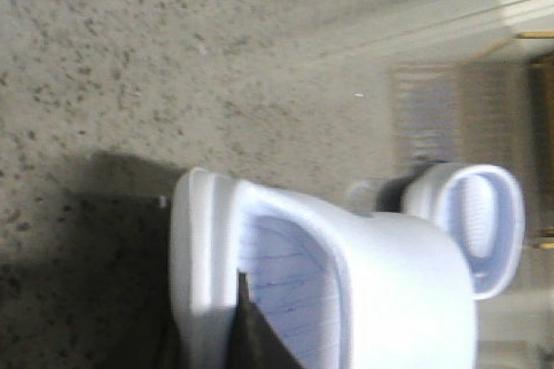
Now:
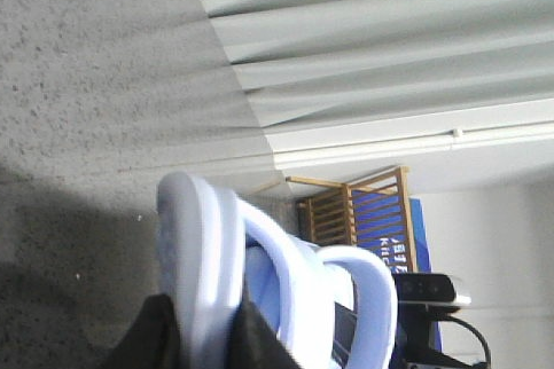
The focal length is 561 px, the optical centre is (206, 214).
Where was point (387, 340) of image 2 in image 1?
out of view
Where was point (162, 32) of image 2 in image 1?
out of view
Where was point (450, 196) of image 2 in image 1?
out of view
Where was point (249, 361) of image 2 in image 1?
on the gripper
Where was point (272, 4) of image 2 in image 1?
out of view
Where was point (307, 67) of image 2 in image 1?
out of view
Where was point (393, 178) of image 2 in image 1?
out of view
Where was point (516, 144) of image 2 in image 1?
out of view
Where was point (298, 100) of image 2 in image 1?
out of view
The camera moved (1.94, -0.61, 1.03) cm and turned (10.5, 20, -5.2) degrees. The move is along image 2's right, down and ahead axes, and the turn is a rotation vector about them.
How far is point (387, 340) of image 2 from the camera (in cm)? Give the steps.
Match in image 1: out of view, so can't triangulate
Depth by eye ≈ 23.1 cm
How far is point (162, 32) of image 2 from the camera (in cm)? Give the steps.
Match in image 1: out of view, so can't triangulate
Depth by eye ≈ 44.8 cm
